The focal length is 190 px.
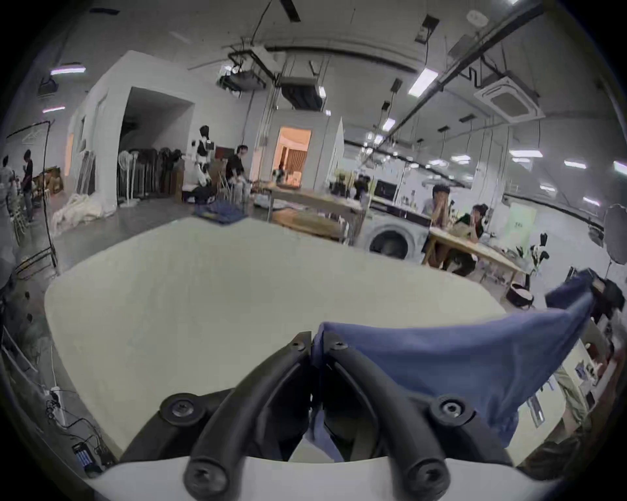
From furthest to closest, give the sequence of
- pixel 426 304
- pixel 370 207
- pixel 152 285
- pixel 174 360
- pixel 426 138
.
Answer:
pixel 426 138, pixel 370 207, pixel 426 304, pixel 152 285, pixel 174 360

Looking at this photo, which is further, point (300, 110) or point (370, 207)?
point (300, 110)

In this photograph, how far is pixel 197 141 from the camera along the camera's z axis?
260.4cm

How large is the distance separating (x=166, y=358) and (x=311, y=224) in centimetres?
168.6

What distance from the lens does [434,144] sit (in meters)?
6.61

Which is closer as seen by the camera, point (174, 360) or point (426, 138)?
point (174, 360)

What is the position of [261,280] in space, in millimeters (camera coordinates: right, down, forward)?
(-163, 91, 564)

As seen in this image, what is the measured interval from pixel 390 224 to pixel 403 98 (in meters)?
8.07

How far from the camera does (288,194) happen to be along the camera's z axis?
1.54 meters

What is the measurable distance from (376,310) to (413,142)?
9.25m

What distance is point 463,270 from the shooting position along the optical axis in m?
2.10

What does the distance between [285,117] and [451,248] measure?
620.2 cm

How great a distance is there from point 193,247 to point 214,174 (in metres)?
4.32

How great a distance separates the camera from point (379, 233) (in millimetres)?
1485

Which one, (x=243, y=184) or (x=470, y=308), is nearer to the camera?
(x=470, y=308)

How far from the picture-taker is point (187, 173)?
3724 millimetres

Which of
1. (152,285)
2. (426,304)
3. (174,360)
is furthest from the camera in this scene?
(426,304)

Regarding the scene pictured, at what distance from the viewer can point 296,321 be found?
0.44 meters

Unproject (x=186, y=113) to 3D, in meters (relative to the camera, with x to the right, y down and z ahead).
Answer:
(-3.161, -3.421, 3.072)

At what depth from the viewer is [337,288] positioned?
0.62 m

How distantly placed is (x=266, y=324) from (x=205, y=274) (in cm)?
26.0

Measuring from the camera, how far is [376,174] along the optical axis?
757.7cm

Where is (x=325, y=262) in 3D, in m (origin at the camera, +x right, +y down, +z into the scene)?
(0.048, 0.048, 0.796)
